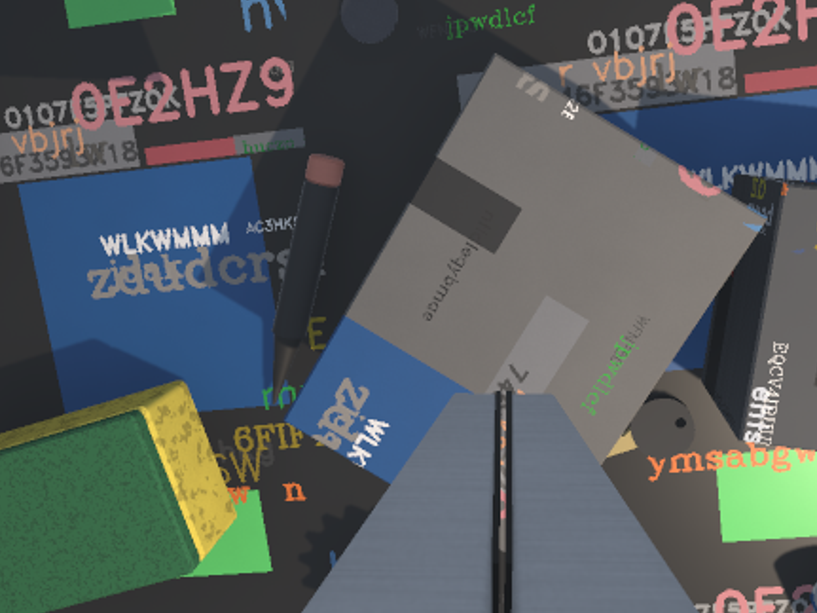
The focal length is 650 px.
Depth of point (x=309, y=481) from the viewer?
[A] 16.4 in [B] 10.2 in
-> [B]
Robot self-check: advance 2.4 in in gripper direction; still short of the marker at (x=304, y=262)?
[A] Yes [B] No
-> [A]
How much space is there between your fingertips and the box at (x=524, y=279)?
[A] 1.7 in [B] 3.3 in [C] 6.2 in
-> [B]
